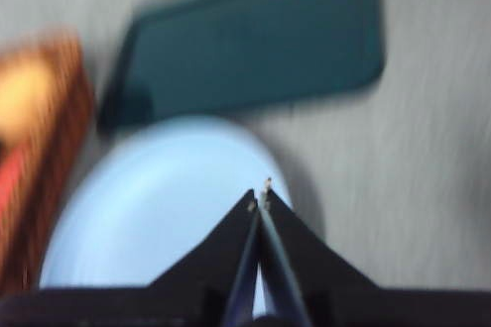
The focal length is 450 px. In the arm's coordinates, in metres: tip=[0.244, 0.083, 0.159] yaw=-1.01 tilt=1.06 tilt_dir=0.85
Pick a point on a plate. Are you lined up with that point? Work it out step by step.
Plate: at (156, 195)
Going straight down, the gripper lands at: (385, 324)
Gap right in the image ~ -0.165 m
Gap up in the image ~ 0.105 m
Image right, in the arm's axes = (cos(yaw), sin(yaw)) = (cos(-1.01), sin(-1.01)) = (0.532, -0.847)
Image up, in the arm's axes = (-sin(yaw), cos(yaw)) = (0.847, 0.532)
Move = gap right * image right + gap up * image up = -0.165 * (0.532, -0.847) + 0.105 * (0.847, 0.532) = (0.001, 0.196) m
Goal = tip + move = (0.244, 0.083) + (0.001, 0.196) = (0.245, 0.279) m
Length of the move = sqrt(0.001**2 + 0.196**2) = 0.196 m
Lined up (within 0.02 m)? 0.196 >= 0.02, so no
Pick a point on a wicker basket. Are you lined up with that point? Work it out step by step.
Wicker basket: at (12, 257)
Going straight down, the gripper lands at: (385, 324)
Gap right in the image ~ -0.258 m
Gap up in the image ~ 0.058 m
Image right, in the arm's axes = (cos(yaw), sin(yaw)) = (cos(-1.01), sin(-1.01)) = (0.532, -0.847)
Image up, in the arm's axes = (-sin(yaw), cos(yaw)) = (0.847, 0.532)
Move = gap right * image right + gap up * image up = -0.258 * (0.532, -0.847) + 0.058 * (0.847, 0.532) = (-0.088, 0.249) m
Goal = tip + move = (0.244, 0.083) + (-0.088, 0.249) = (0.156, 0.332) m
Length of the move = sqrt((-0.088)**2 + 0.249**2) = 0.264 m
Lined up (within 0.02 m)? 0.264 >= 0.02, so no
